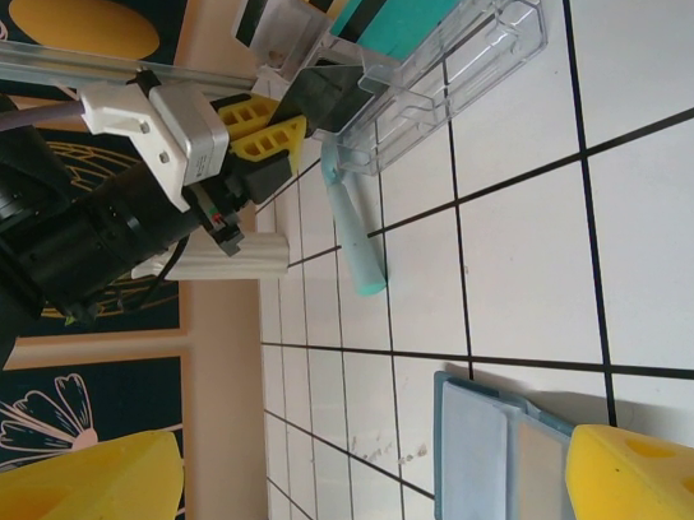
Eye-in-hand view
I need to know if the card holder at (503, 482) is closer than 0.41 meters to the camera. Yes.
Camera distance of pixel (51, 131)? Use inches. 30.0 inches, roughly.
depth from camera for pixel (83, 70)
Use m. Depth: 0.762 meters.
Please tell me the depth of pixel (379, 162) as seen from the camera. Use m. Looks like 0.419 meters.
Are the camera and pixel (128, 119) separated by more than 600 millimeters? No.
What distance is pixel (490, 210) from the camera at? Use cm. Somewhere near 29.4 centimeters.
